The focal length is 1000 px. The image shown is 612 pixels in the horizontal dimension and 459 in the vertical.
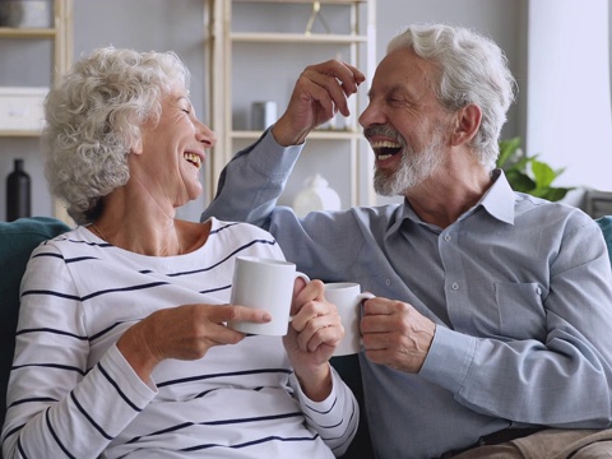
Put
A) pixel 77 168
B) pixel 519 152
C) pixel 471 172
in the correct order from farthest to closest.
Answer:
1. pixel 519 152
2. pixel 471 172
3. pixel 77 168

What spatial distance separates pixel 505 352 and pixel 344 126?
3.69 m

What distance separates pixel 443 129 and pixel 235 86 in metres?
3.46

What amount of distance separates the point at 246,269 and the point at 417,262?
699 mm

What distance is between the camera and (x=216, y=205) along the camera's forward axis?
2166mm

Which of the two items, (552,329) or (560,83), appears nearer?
(552,329)

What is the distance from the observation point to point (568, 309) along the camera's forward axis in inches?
72.4

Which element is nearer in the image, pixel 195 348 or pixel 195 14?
pixel 195 348

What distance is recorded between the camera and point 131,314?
165cm

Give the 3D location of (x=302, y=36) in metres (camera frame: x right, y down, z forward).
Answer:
(-0.02, -0.99, 5.11)

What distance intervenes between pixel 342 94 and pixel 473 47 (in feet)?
0.95

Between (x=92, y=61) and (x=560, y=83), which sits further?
(x=560, y=83)

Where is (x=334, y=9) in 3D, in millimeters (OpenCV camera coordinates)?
(158, -1211, 5498)

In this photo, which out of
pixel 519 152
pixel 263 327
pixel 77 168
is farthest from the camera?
pixel 519 152

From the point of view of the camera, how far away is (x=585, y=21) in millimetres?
5479

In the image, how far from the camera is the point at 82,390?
145 centimetres

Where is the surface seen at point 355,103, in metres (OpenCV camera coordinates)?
(0.27, -0.68, 5.40)

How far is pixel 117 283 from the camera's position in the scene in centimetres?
166

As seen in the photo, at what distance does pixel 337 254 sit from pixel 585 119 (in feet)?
12.5

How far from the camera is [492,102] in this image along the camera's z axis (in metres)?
2.10

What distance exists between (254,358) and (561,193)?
356 centimetres

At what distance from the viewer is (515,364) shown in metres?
1.76

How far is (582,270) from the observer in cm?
187
